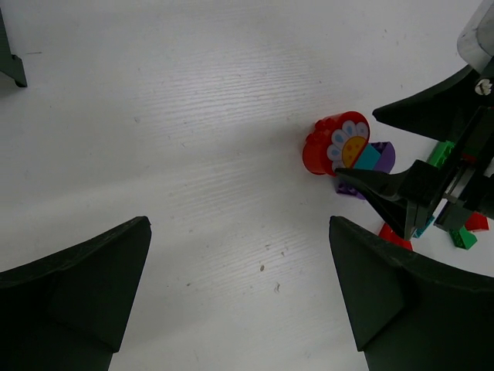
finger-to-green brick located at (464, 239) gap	34 cm
